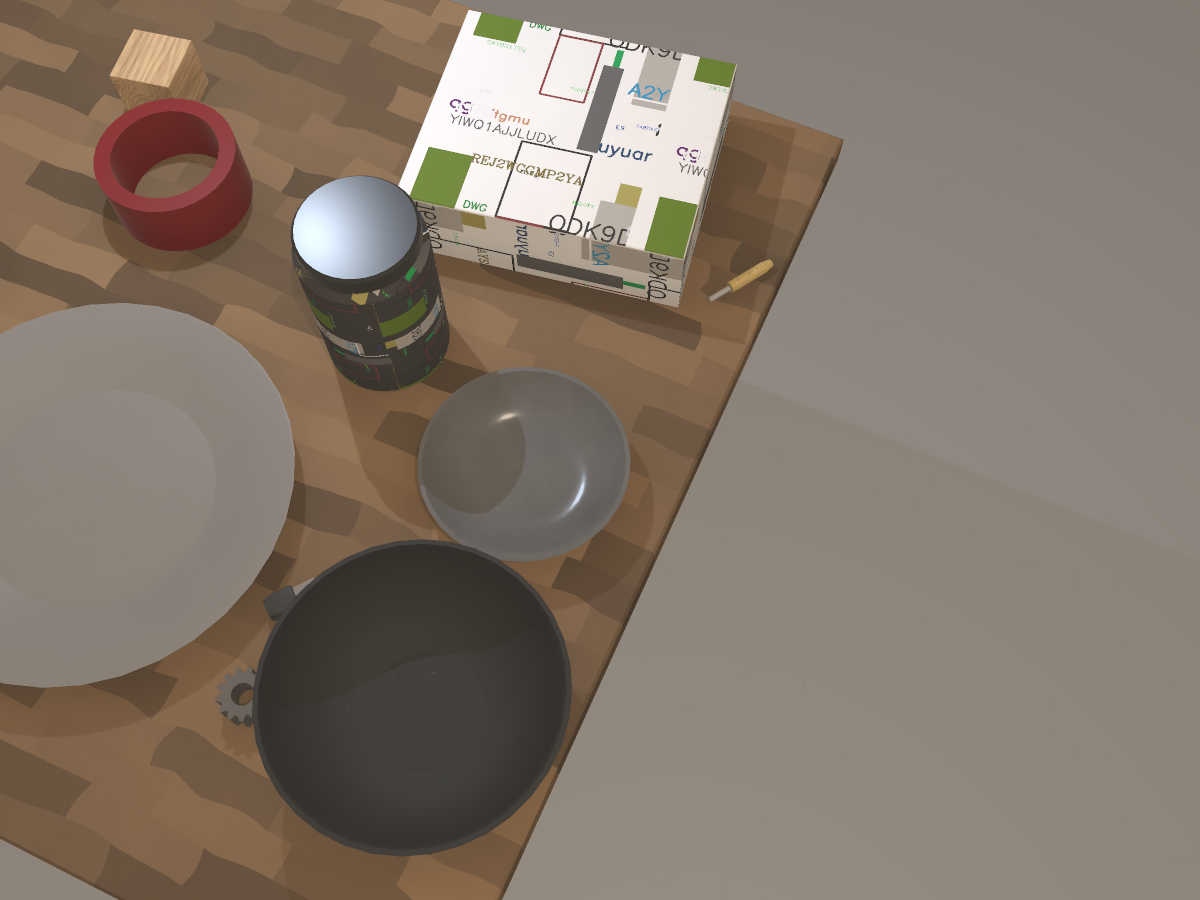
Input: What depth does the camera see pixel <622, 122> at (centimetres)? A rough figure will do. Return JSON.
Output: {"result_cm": 85}
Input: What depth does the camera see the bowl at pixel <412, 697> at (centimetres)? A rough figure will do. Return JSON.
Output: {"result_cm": 74}
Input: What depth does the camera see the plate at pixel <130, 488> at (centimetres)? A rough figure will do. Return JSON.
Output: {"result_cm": 80}
